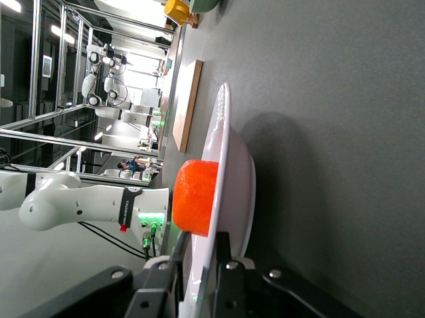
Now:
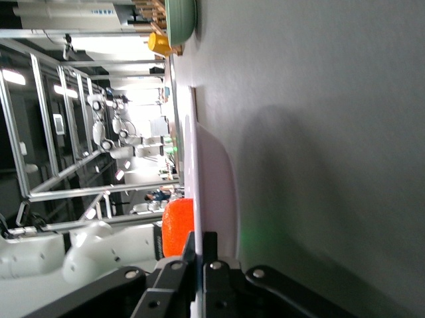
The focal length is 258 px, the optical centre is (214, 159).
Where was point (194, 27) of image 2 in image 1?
[220, 0]
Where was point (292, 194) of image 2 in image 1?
[285, 171]
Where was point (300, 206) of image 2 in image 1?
[291, 182]
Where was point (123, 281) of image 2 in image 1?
on the gripper
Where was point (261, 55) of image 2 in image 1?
[290, 33]
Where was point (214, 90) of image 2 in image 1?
[224, 65]
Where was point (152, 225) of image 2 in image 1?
[123, 188]
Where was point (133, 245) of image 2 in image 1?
[99, 202]
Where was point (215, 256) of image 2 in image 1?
on the gripper
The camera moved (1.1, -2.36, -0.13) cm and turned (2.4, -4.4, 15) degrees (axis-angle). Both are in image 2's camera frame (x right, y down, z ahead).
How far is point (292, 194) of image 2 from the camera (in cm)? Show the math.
Same point in image 1: (285, 171)
Lens distortion: small
With the camera's turn undone = (285, 171) rotated by (-2.4, 4.4, -15) degrees = (309, 160)
Disparity in y = 160 − 194 = -34 px
Pixels from centre = 160 − 159 = 1 px
Depth = (focal length × move down − pixels from centre × move ahead) / disparity = (258 × (-2.36) − 1 × (-0.13)) / (-34) = (-608.88 − (-0.13)) / (-34) = -608.75 / (-34) = 17.9 cm
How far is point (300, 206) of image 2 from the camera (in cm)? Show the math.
Same point in image 1: (291, 182)
Lens distortion: small
With the camera's turn undone = (291, 182) rotated by (-2.4, 4.4, -15) degrees = (318, 170)
Disparity in y = 170 − 206 = -36 px
Pixels from centre = 170 − 159 = 11 px
Depth = (focal length × move down − pixels from centre × move ahead) / disparity = (258 × (-2.36) − 11 × (-0.13)) / (-36) = (-608.88 − (-1.43)) / (-36) = -607.45 / (-36) = 16.9 cm
